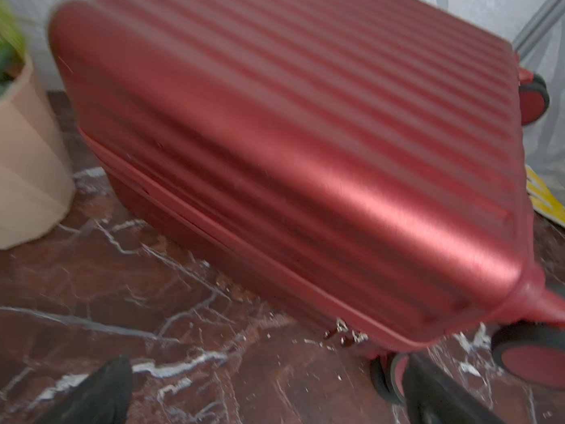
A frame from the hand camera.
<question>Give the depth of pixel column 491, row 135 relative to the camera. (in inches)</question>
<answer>9.3 in</answer>
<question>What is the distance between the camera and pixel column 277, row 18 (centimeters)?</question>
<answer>25.9 cm</answer>
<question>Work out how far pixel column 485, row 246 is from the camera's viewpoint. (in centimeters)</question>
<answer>17.1 cm</answer>
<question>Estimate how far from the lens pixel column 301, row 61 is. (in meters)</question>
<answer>0.228 m</answer>
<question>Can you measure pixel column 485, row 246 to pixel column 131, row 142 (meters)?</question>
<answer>0.275 m</answer>
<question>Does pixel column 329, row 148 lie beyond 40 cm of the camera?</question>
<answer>No</answer>
